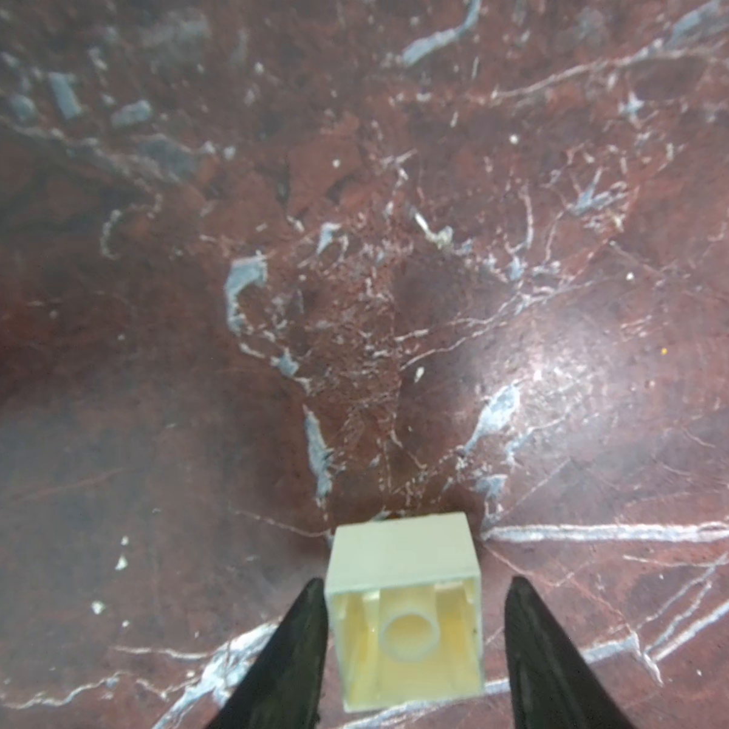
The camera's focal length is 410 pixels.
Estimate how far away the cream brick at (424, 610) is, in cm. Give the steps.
Physical span ≈ 3.2 cm
Edges: (329, 622), (481, 603)
Span in the image = √((481 - 329)² + (622 - 603)²) = 153 px
Distance = focal length × physical span / span in the image = 410 × 3.2 / 153 = 8.6 cm
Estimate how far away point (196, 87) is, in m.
0.077
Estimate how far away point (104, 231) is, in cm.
8.3
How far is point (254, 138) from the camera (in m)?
0.080
